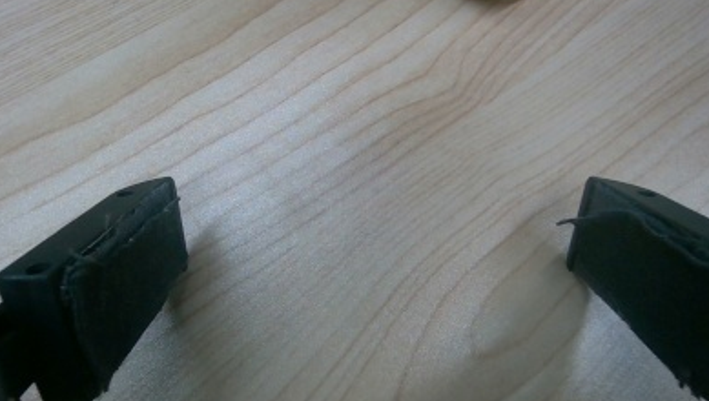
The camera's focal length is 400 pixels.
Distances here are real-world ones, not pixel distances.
The distance from the spot at pixel column 150, row 372 to the spot at pixel column 456, row 175 is 0.093 m.
Out of the spot at pixel column 505, row 11 and the spot at pixel column 150, row 372, closest to the camera is the spot at pixel column 150, row 372.
In this image, the depth of the spot at pixel column 582, row 22 is roughly 0.135 m.
The spot at pixel column 582, row 22 and the spot at pixel column 556, row 296 are 0.095 m apart.
